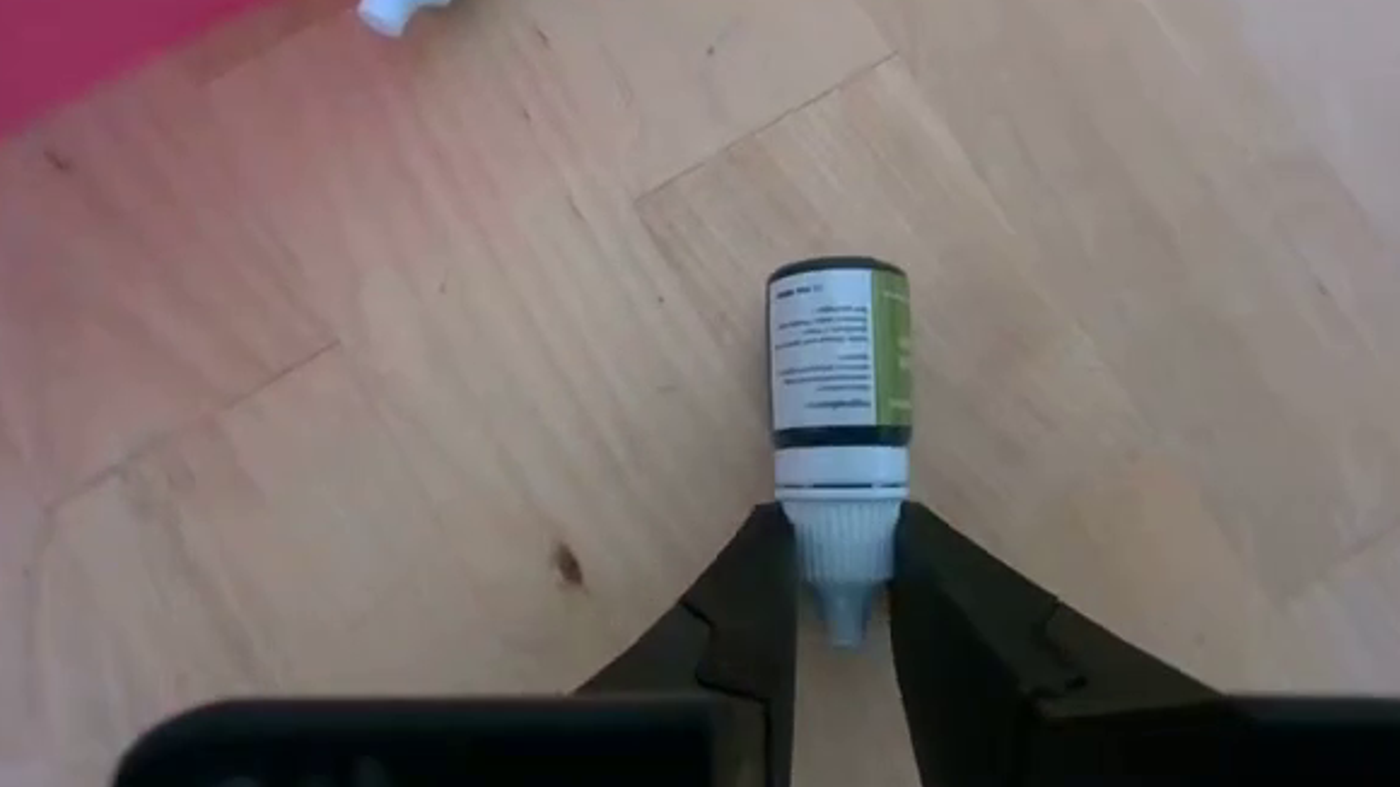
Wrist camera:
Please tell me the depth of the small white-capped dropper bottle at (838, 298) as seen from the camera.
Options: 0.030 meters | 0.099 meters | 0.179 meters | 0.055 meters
0.099 meters

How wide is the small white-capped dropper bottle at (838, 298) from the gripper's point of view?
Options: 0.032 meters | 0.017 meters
0.017 meters

